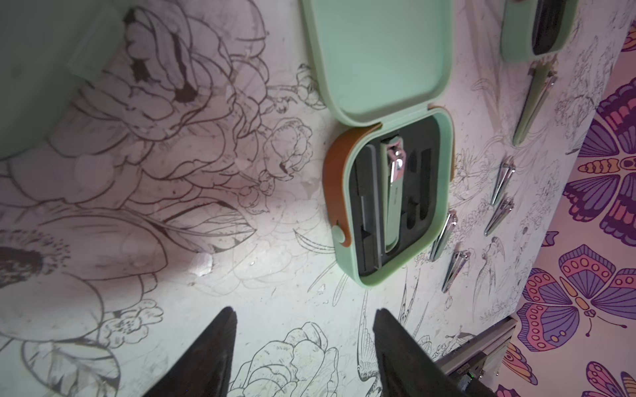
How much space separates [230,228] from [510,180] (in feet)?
1.22

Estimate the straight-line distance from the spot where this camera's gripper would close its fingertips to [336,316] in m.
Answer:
0.10

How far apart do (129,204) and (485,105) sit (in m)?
0.29

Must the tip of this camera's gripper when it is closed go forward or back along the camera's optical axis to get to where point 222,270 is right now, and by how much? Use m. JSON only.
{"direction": "forward", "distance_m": 0.025}

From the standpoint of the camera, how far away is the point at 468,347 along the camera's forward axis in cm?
39.5

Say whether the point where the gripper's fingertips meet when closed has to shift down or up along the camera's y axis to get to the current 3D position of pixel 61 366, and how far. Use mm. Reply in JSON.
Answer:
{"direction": "down", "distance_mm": 18}

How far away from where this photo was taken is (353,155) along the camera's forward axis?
0.12 m

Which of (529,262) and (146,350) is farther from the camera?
(529,262)

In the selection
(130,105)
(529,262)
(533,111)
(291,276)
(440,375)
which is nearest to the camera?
(440,375)

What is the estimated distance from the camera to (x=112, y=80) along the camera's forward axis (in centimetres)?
8.0

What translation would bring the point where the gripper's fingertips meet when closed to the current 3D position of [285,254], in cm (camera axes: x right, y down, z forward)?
(-1.4, -1.6, 4.3)

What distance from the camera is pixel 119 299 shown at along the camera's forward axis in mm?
99

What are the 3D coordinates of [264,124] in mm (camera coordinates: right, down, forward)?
(-21, -33, 112)

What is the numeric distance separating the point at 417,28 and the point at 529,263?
586 millimetres

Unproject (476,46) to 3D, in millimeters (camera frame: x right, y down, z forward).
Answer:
(142, -117, 186)

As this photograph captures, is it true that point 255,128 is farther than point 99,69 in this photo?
Yes

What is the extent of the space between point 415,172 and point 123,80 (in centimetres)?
17.4

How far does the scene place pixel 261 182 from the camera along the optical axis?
11.9cm

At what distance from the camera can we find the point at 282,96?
113mm

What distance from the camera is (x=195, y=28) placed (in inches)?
3.48

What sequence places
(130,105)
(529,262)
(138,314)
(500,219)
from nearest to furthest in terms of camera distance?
1. (130,105)
2. (138,314)
3. (500,219)
4. (529,262)

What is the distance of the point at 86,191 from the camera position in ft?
0.28

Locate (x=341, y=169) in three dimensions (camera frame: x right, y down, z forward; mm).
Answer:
(19, -13, 123)

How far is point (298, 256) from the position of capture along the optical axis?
0.14 m

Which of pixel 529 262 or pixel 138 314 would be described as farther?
pixel 529 262

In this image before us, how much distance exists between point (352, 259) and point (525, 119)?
0.940ft
